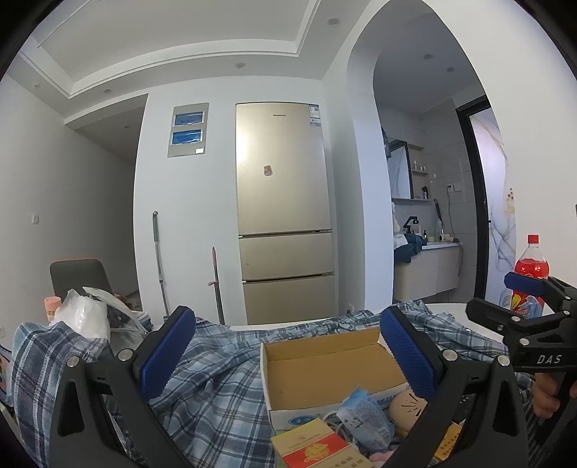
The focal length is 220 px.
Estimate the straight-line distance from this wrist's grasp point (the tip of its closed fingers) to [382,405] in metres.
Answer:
0.22

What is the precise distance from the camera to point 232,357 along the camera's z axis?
348mm

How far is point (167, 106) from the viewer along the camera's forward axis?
1503 mm

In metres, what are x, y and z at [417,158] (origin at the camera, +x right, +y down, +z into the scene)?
(1.353, -0.887, 1.919)

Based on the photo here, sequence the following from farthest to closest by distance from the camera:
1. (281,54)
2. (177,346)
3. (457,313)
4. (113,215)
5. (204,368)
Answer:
(113,215), (281,54), (457,313), (204,368), (177,346)

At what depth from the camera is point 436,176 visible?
193.1cm

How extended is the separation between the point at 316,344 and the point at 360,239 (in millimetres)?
1181

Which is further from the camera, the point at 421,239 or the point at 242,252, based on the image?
the point at 421,239

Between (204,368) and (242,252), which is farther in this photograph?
(242,252)

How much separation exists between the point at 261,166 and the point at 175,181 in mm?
839

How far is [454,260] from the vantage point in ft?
5.01

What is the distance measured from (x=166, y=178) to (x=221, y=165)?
476 mm

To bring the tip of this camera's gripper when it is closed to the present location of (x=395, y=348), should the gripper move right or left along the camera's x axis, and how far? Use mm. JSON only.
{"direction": "right", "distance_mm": 50}

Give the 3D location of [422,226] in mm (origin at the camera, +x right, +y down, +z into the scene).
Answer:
(1355, -166, 1939)

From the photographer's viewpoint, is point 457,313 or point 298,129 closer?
point 457,313

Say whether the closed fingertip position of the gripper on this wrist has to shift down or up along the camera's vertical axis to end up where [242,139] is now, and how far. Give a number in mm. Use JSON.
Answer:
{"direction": "up", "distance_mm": 629}

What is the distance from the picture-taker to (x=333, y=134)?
1693 mm

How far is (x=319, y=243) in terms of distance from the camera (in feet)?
4.11

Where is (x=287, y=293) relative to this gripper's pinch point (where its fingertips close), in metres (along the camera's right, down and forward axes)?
(-0.002, 0.249, 1.092)

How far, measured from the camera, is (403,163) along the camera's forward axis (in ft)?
6.46

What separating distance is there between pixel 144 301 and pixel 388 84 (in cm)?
291.6

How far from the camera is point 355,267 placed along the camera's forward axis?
1.54 meters

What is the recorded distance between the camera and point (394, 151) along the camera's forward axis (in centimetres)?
201.6

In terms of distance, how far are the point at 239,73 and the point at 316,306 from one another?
6.772 ft

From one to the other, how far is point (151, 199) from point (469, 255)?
286.1 centimetres

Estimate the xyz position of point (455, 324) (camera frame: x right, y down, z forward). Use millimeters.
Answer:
(367, 180, 359)

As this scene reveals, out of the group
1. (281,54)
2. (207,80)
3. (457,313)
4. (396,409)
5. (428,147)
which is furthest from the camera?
(428,147)
